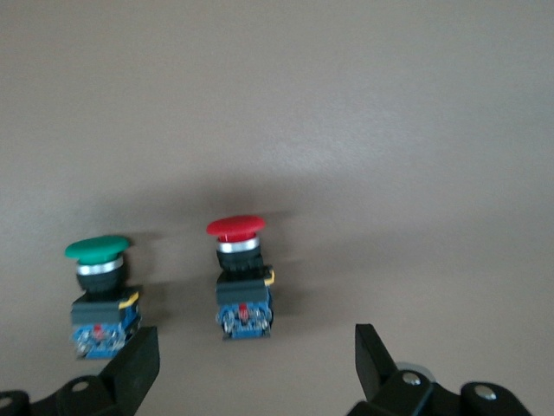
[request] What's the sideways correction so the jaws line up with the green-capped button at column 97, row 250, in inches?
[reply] left 4.3 in
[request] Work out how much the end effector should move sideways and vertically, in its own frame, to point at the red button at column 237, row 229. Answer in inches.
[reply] left 0.6 in; up 1.6 in
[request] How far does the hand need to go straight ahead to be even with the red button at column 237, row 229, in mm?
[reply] 59 mm
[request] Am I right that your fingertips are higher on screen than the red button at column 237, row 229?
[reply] no
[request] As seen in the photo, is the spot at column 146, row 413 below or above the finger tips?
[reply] below
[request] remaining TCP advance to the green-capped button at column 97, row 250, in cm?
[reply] 6.0 cm
